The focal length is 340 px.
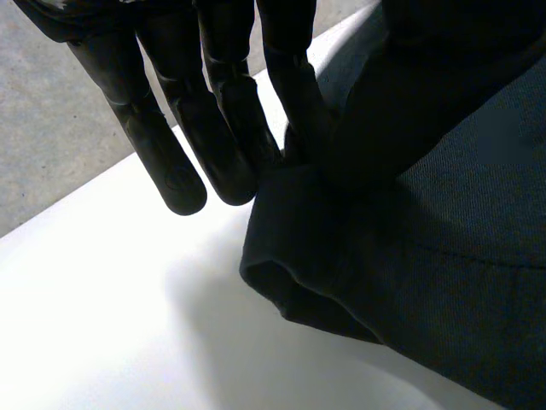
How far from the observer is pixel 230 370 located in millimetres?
191

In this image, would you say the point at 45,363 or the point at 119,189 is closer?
the point at 45,363

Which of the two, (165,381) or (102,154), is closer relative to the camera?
(165,381)

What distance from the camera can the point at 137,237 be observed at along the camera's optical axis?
0.323 m

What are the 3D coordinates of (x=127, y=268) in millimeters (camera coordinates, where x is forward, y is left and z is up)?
(290, 127, -53)

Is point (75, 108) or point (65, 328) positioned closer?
point (65, 328)

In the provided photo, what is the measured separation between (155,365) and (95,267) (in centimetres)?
14.1

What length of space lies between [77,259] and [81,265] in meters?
0.016

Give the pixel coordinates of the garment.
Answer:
[444, 257]

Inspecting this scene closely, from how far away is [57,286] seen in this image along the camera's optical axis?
0.306m

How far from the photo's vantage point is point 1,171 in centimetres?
45.4

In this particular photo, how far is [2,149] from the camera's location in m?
0.450

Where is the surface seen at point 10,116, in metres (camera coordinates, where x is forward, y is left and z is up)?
(0.448, 0.355, 0.123)

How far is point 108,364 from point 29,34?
0.455 metres

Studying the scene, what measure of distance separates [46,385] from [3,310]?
12.7cm

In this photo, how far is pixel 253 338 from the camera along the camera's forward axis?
0.660ft

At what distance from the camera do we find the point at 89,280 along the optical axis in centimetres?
29.5

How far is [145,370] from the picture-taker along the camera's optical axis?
207 mm
